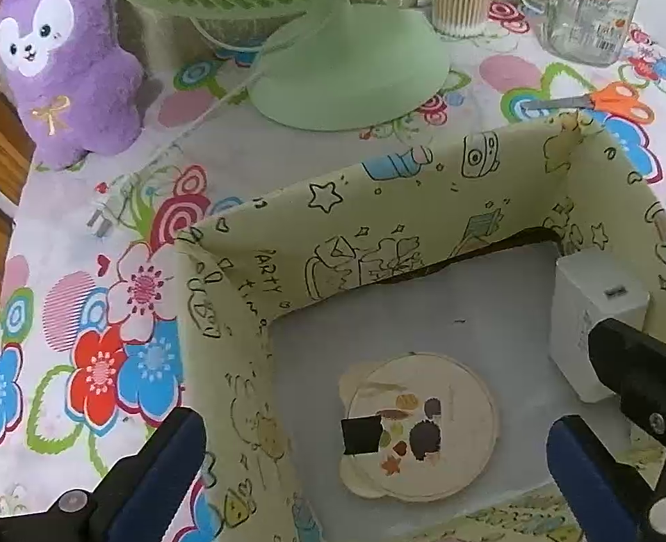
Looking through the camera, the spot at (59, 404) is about 25 cm away.
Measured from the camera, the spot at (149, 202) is 31 cm away.
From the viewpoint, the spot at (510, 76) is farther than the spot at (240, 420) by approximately 17 cm.
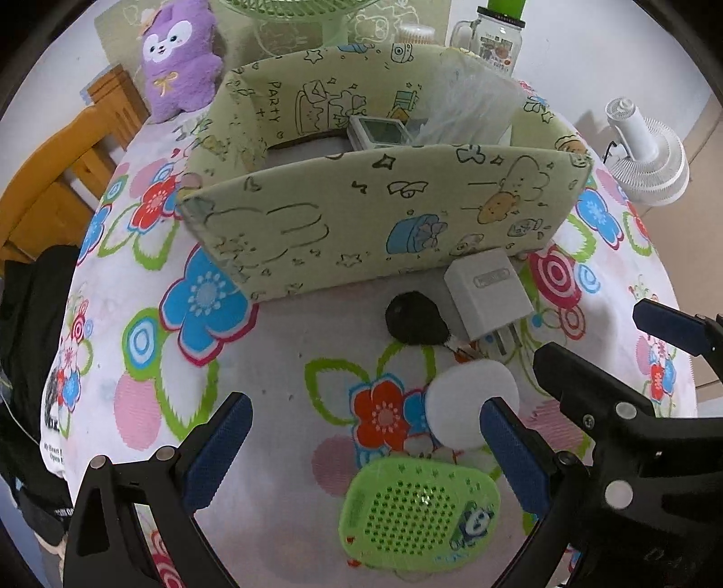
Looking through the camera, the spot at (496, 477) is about 13 cm away.
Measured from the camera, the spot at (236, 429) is 9 cm away.
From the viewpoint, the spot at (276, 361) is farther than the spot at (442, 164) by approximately 7 cm.
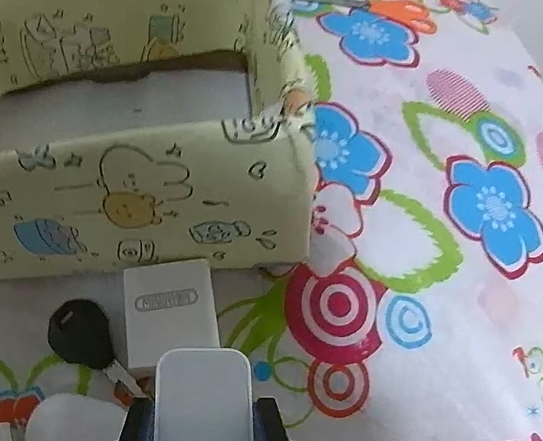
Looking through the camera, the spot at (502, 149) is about 27 cm away.
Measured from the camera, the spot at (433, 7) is 37 cm away.
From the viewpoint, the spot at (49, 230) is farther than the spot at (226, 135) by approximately 3 cm.
